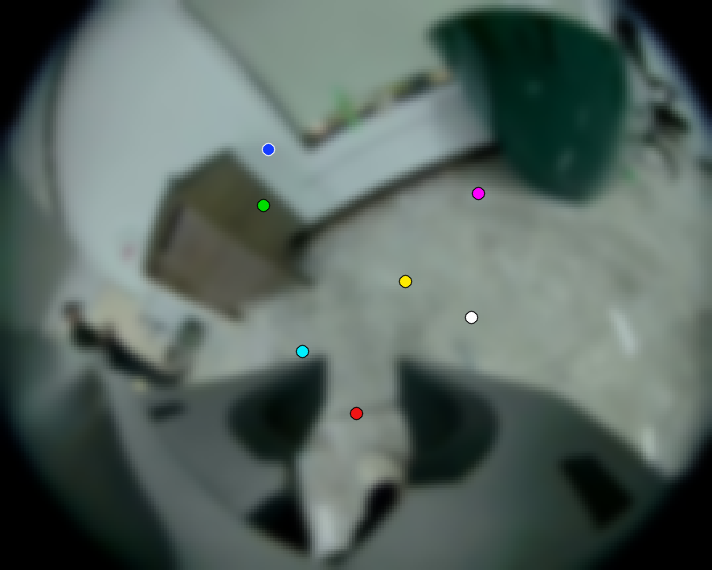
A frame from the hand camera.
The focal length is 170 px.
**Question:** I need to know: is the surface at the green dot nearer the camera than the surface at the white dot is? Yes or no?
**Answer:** no

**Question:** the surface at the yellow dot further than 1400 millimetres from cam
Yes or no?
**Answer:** no

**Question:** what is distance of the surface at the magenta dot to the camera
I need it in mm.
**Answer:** 662 millimetres or so.

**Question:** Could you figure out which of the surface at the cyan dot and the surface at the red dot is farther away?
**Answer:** That would be the surface at the cyan dot.

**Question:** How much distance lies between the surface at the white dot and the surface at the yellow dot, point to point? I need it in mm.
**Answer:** About 268 millimetres apart.

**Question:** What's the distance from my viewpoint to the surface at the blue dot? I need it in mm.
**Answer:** 684 millimetres, roughly.

